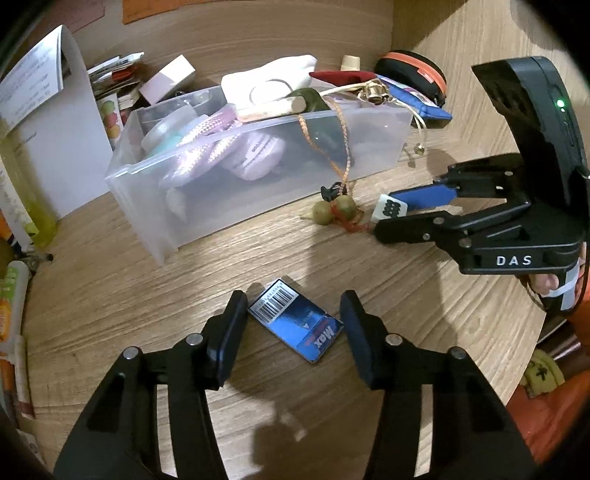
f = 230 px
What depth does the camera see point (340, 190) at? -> 18.1 cm.
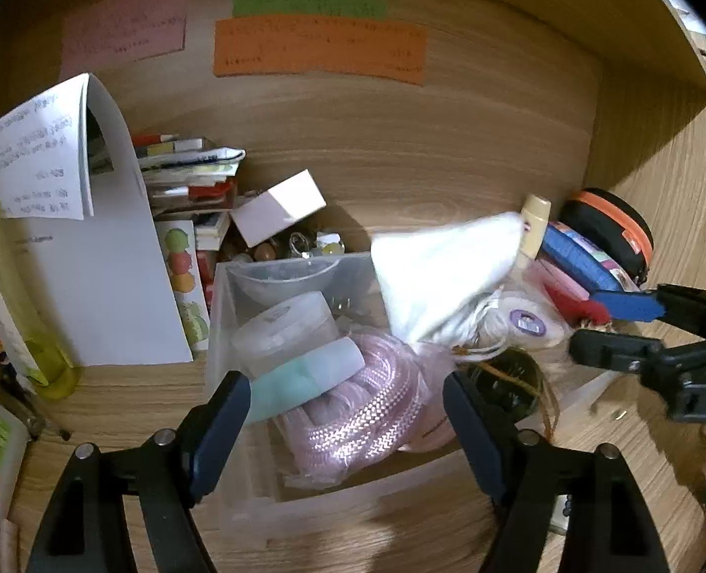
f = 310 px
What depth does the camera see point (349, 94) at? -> 25.6 cm.
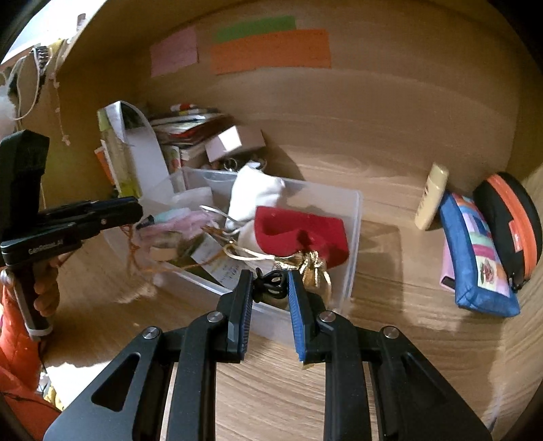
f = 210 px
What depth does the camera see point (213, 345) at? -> 6.7 cm.
